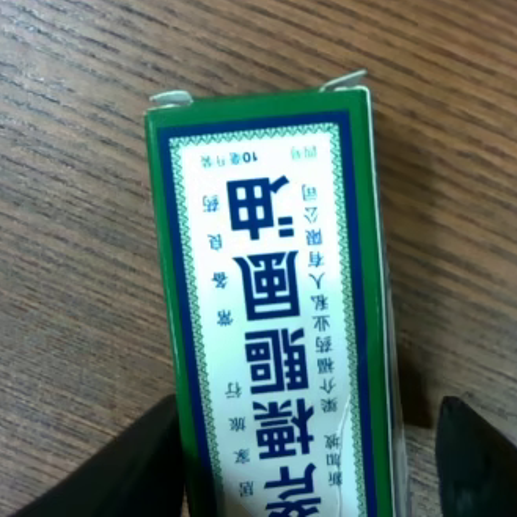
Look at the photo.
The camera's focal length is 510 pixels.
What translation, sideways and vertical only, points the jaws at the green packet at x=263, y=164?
Left 0.7 cm, then up 5.0 cm
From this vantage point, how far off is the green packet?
About 7.2 cm
